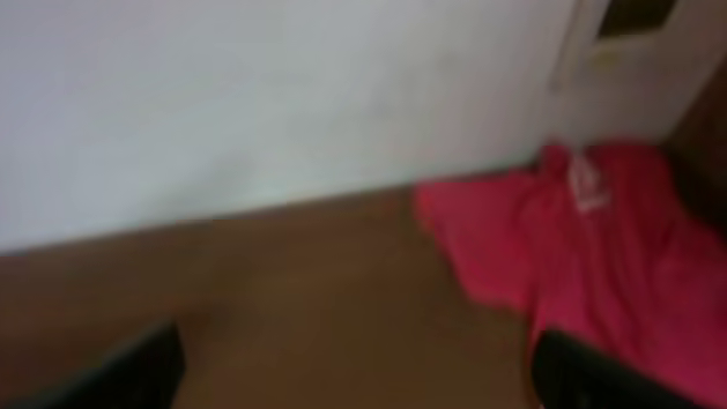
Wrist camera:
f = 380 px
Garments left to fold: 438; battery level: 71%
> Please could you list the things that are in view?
A pinkish-red cloth, a brown surface, a pale wall and two dark gripper fingers.
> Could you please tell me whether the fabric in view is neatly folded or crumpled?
Crumpled
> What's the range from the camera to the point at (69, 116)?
0.388m
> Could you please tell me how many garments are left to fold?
438 garments
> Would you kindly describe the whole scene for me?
The photo is blurry and shows a brown surface against a pale wall. A rumpled pinkish-red cloth lies on the right side, with a small pale patch near its top. Two dark gripper fingers show at the bottom edge.
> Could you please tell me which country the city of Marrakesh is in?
Morocco
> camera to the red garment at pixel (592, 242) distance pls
0.456m
